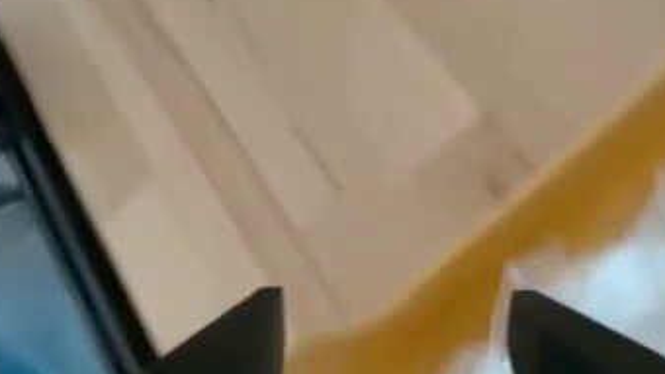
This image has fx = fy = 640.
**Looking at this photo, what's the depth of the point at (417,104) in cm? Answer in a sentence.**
I'd say 26.7 cm.

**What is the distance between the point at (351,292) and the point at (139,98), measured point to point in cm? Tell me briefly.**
approx 15.9 cm

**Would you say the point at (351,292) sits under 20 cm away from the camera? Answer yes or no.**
no

